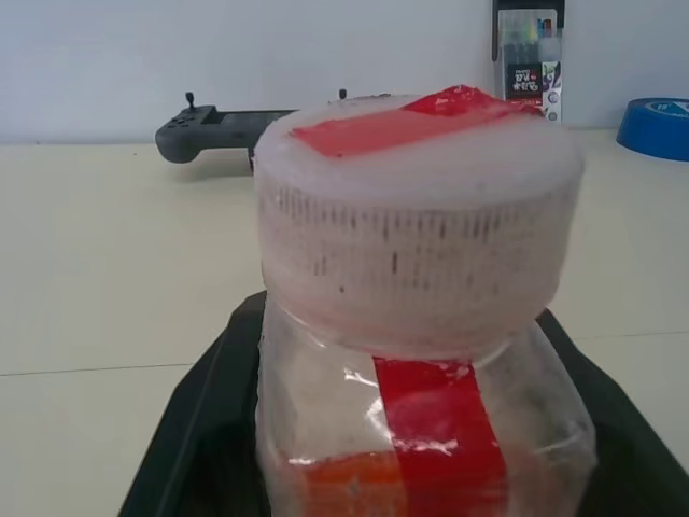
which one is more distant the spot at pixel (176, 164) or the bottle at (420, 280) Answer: I think the spot at pixel (176, 164).
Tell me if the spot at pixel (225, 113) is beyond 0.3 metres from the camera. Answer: Yes
